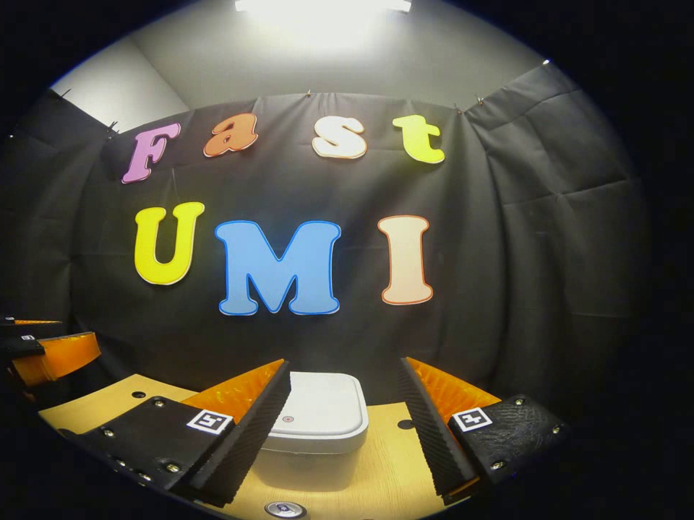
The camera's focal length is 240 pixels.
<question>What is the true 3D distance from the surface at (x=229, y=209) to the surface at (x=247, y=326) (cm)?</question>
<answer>around 39.7 centimetres</answer>
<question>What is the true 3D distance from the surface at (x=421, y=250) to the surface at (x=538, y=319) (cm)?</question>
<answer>around 48.3 centimetres</answer>
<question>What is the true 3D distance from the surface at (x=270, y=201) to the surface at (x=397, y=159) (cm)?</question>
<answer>around 43.4 centimetres</answer>
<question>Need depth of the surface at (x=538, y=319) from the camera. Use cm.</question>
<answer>around 52.8 centimetres</answer>
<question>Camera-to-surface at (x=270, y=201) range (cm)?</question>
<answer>around 63.6 centimetres</answer>
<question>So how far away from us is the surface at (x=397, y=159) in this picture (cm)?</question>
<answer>around 69.1 centimetres</answer>
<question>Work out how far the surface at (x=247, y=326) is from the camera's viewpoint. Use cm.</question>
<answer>around 59.4 centimetres</answer>
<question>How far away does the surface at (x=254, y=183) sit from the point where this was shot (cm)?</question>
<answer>around 63.8 centimetres</answer>
